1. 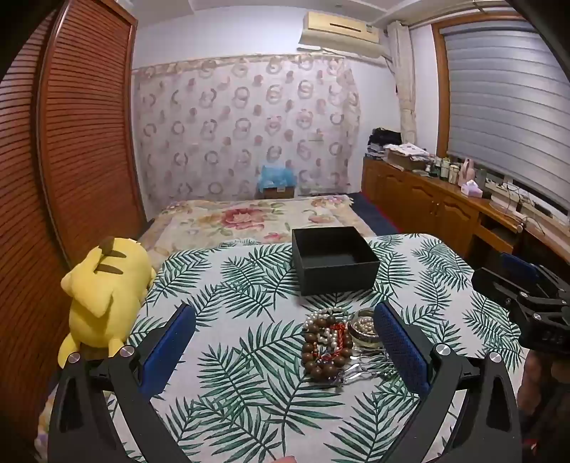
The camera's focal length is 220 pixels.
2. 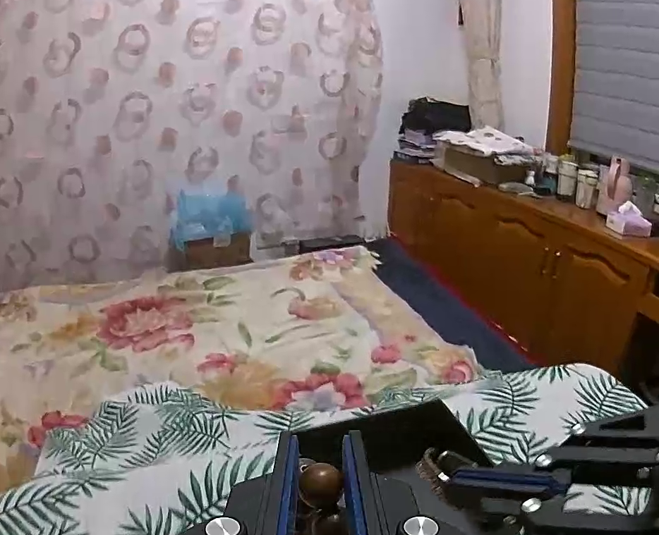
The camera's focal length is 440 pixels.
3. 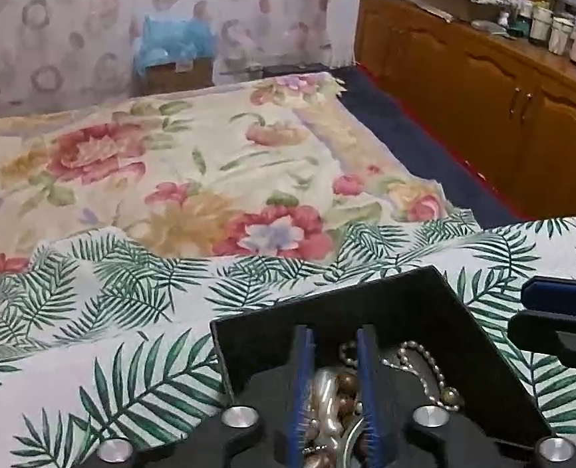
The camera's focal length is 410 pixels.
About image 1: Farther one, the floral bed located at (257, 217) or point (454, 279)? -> floral bed located at (257, 217)
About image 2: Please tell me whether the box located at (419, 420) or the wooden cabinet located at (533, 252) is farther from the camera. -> wooden cabinet
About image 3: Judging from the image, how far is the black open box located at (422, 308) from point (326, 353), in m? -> 0.062
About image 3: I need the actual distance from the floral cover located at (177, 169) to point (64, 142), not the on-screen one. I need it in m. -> 0.382
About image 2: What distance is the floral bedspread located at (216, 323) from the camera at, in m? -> 1.105
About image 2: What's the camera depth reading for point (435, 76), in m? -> 2.248
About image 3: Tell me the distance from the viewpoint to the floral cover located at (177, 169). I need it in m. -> 0.901
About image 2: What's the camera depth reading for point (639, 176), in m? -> 1.436
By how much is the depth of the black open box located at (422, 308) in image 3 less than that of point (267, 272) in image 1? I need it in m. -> 0.170
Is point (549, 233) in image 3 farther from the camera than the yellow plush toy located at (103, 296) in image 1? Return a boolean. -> False
